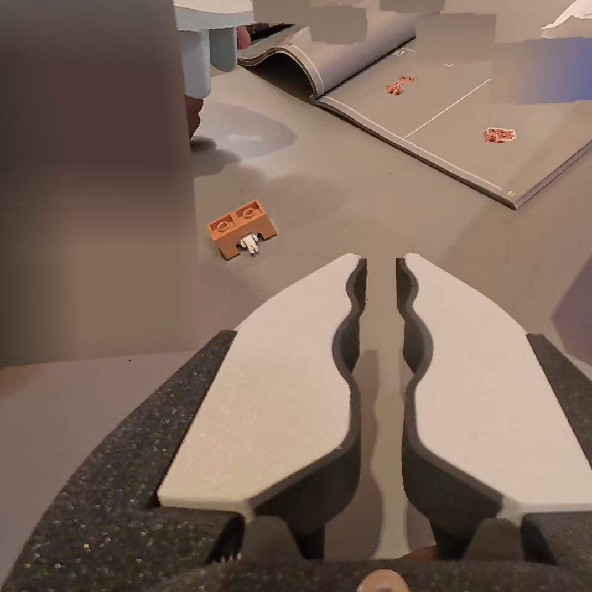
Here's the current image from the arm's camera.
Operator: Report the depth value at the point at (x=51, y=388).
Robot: 25.6 cm
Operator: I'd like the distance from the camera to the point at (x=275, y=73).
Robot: 39.8 cm
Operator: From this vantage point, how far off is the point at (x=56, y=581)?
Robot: 6.1 cm
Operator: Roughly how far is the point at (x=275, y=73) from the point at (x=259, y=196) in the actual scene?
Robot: 16.5 cm
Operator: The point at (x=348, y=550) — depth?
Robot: 15.4 cm
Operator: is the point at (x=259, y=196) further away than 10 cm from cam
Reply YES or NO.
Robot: YES
